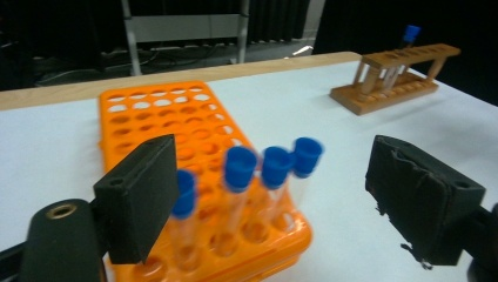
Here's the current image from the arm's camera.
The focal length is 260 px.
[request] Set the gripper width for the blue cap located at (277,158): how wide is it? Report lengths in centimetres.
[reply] 1.5 centimetres
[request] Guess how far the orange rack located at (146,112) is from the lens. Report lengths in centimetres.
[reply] 26.6 centimetres
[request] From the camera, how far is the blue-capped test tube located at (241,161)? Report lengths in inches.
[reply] 4.7 inches
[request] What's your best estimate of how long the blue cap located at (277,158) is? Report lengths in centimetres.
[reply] 2.1 centimetres
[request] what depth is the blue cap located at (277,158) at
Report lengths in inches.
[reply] 5.2 inches
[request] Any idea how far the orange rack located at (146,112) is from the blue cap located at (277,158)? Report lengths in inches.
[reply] 7.3 inches
